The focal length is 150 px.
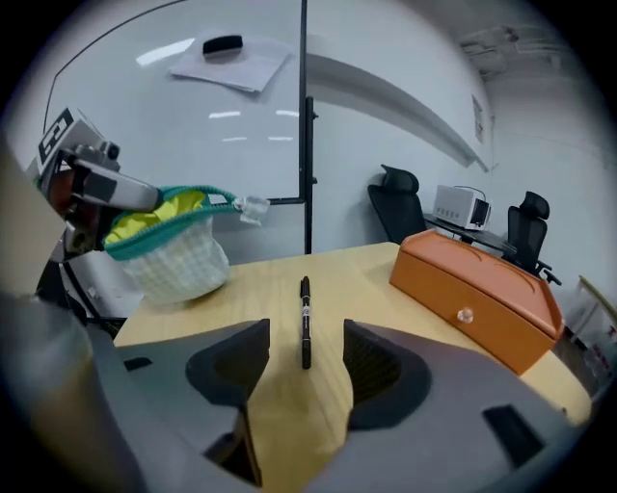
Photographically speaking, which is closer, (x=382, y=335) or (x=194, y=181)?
(x=382, y=335)

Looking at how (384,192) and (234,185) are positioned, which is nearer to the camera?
(234,185)

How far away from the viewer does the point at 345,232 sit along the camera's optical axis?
894 millimetres

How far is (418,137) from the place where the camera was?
2.478ft

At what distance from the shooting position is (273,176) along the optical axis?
386 millimetres

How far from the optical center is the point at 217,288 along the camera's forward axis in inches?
8.60

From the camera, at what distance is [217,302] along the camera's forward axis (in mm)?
189

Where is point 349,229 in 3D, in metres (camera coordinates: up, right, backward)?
(0.127, 0.259, -0.894)

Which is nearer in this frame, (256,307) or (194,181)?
(256,307)

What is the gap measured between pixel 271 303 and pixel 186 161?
1.408 feet

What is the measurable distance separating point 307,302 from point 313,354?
0.222 feet

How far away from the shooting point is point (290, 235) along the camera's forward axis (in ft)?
2.654

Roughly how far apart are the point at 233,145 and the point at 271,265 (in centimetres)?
33.4

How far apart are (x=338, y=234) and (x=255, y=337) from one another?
85.1 cm

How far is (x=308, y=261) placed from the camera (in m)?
0.303

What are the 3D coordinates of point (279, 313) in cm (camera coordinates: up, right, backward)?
(-8.3, -3.8, -17.8)

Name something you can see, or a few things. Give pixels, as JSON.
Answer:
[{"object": "pencil pouch", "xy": [174, 246]}]

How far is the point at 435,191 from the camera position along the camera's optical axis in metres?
1.005
